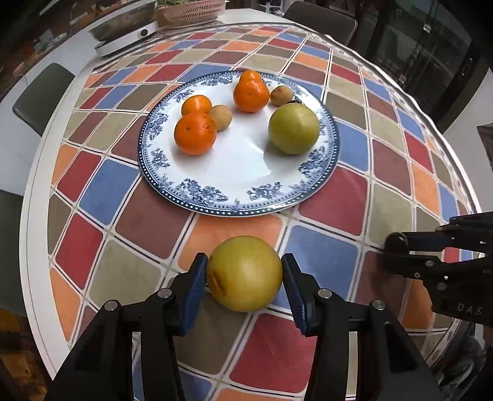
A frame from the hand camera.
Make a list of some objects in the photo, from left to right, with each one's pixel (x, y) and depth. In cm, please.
1. orange tangerine: [195, 133]; 15.0 cm
2. orange tangerine: [201, 103]; 17.3 cm
3. small brown fruit: [221, 114]; 16.9 cm
4. blue and white plate: [243, 174]; 16.5 cm
5. orange tangerine: [247, 75]; 19.0 cm
6. orange tangerine: [250, 96]; 17.3 cm
7. small brown fruit: [282, 94]; 18.8 cm

